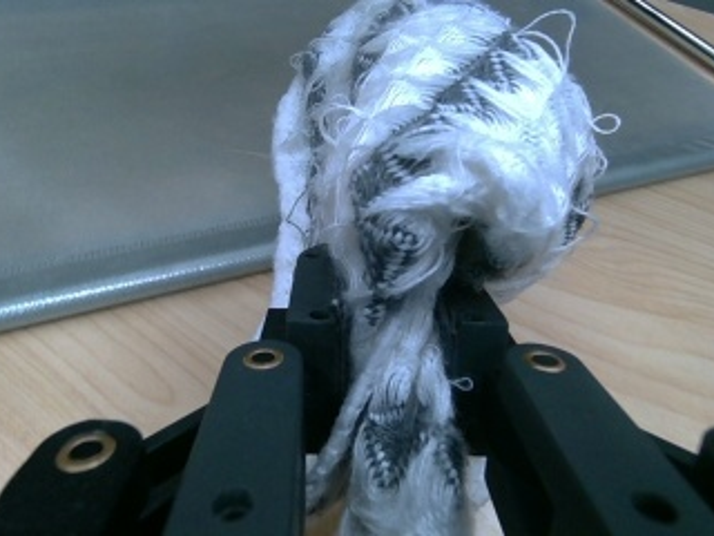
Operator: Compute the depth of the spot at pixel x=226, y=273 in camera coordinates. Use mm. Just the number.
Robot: 179
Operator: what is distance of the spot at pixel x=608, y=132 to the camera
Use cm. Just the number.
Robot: 26.4
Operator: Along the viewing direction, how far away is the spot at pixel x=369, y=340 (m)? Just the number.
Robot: 0.084
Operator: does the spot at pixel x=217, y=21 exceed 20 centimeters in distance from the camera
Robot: Yes
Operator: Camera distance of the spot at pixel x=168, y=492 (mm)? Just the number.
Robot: 64
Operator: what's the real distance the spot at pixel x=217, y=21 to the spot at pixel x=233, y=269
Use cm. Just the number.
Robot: 19.7
